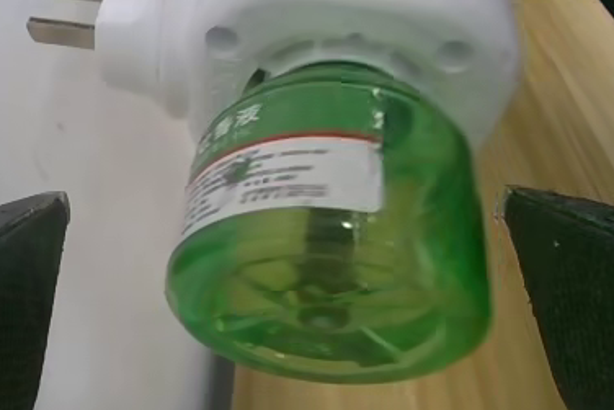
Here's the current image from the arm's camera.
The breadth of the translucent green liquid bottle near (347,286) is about 0.044 meters.
